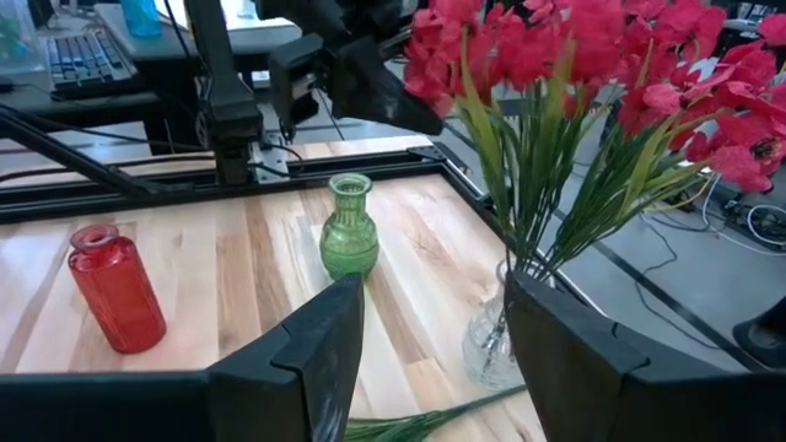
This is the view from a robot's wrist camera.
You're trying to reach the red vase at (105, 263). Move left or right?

Left

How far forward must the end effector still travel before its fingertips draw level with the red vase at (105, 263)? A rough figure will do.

21 cm

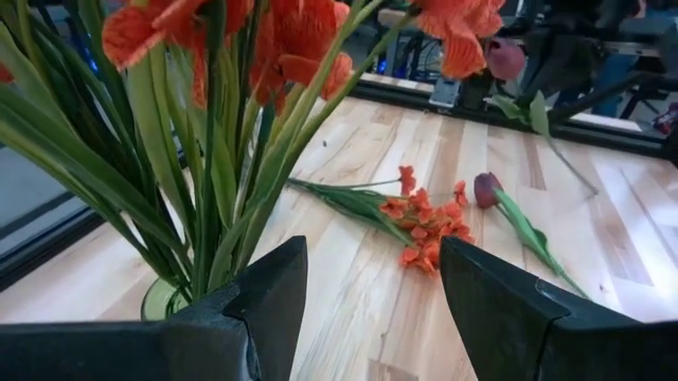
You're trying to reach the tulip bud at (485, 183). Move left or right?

Right

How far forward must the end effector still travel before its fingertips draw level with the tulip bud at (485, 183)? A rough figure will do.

33 cm

